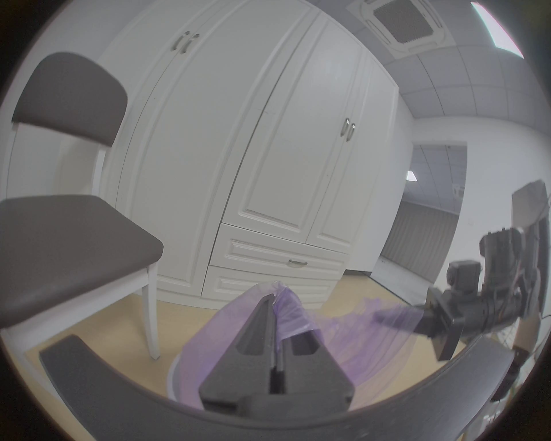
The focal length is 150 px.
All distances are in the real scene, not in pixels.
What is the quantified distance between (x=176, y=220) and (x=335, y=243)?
30.16 inches

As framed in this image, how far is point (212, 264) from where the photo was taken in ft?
1.83

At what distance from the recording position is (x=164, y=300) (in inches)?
20.71

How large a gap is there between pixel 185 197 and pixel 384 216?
2.38 meters

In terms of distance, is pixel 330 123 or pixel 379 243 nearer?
pixel 330 123

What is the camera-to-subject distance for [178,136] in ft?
1.29

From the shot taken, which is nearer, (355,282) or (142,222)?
(142,222)

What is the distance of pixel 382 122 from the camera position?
2.281 ft

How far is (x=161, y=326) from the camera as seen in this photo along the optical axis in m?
0.41

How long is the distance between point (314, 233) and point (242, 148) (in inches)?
19.57

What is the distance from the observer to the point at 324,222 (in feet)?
2.35

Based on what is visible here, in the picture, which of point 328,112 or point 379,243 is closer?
point 328,112

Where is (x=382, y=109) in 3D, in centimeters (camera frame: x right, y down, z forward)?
(68.1, -70.8, 67.4)

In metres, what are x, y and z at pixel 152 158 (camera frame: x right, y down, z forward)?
(-0.406, -0.206, 0.381)

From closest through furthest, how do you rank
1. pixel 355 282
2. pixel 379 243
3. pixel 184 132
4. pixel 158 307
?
pixel 184 132, pixel 158 307, pixel 355 282, pixel 379 243

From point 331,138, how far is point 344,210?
1.214ft

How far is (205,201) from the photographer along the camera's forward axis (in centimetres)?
48.9

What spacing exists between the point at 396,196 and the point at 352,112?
6.539 feet

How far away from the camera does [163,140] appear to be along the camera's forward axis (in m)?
0.38

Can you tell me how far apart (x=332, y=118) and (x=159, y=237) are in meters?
0.88

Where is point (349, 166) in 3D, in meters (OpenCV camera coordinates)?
(0.379, -0.277, 0.686)

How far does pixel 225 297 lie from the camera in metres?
0.62

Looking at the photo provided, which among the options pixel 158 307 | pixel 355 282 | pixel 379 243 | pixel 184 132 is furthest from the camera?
pixel 379 243
